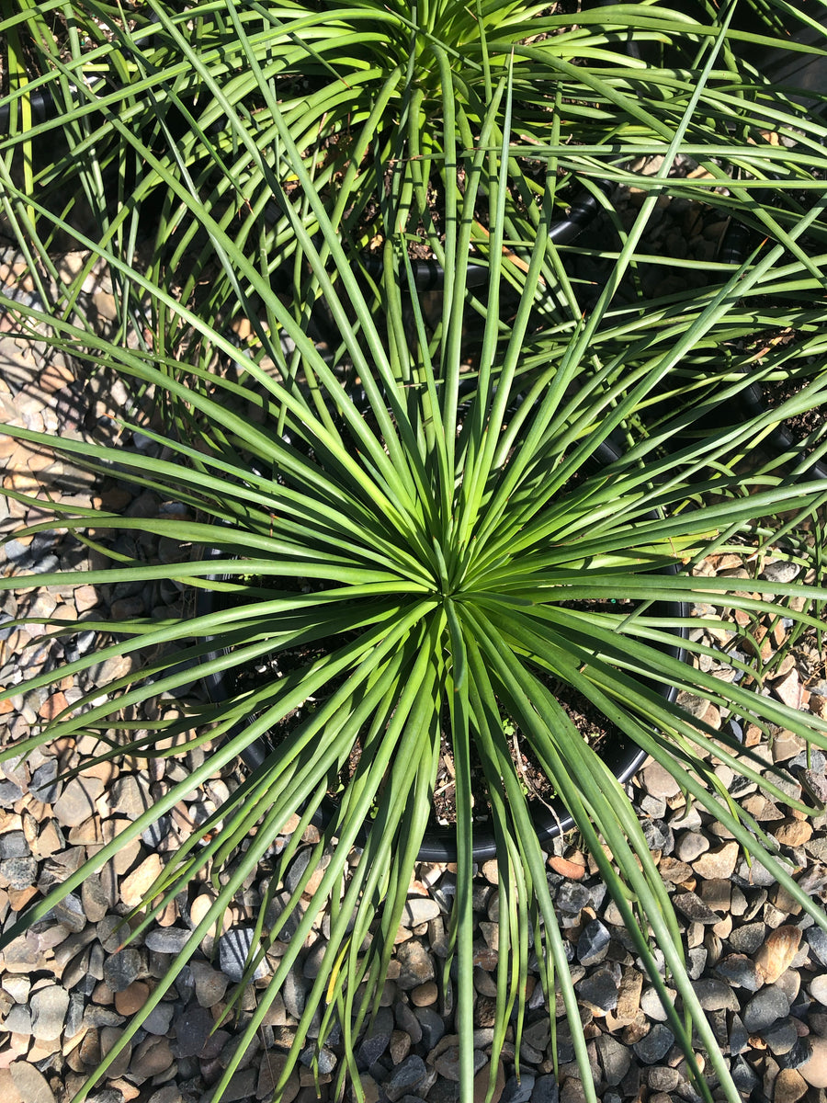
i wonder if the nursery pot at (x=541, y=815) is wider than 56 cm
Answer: No.
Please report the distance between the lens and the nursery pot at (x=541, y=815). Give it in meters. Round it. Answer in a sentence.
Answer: Seen from the camera, the nursery pot at (x=541, y=815) lies at a depth of 0.67 m.
